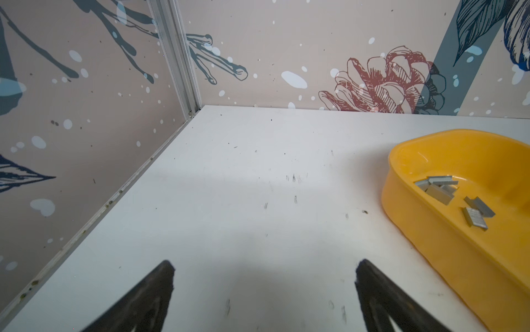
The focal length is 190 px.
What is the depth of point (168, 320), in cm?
15.8
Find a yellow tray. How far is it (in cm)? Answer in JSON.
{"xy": [481, 259], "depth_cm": 12.7}
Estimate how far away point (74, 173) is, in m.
0.267
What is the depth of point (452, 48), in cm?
36.2
